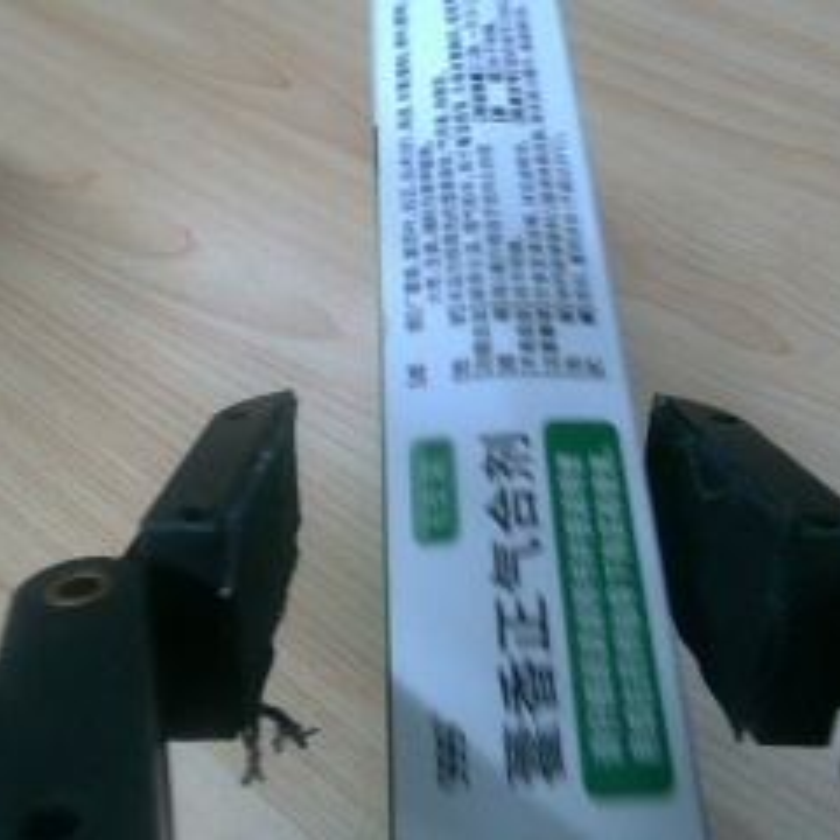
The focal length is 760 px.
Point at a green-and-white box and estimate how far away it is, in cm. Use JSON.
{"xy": [540, 750], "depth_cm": 6.7}
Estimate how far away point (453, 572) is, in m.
0.074
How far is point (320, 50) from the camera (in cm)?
23.9
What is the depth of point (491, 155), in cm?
9.6
